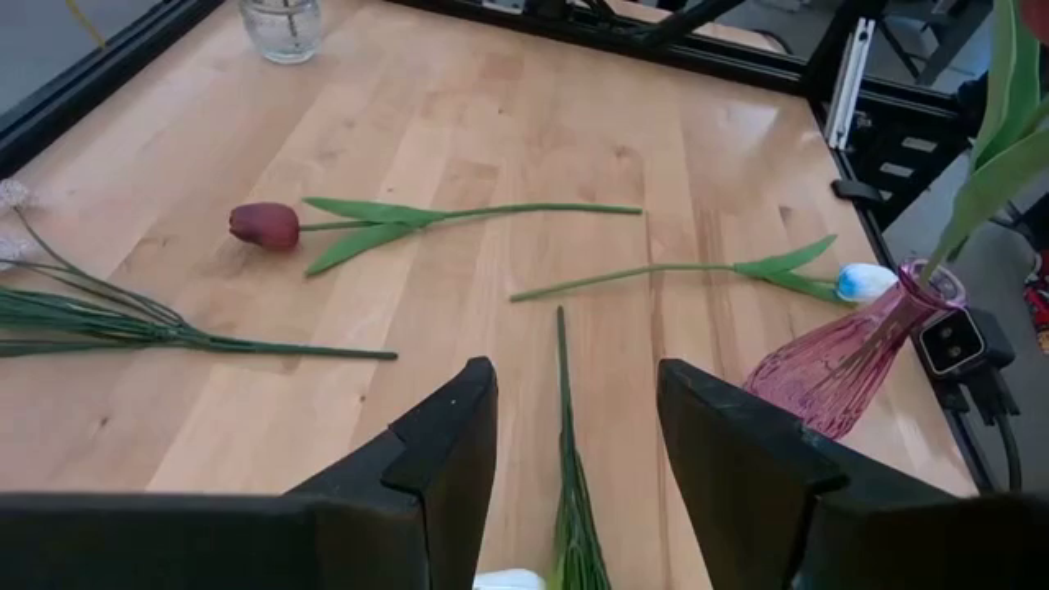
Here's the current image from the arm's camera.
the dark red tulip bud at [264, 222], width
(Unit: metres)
0.030 meters
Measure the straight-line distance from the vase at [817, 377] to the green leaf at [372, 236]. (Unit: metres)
0.322 meters
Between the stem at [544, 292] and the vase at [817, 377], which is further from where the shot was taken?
The stem
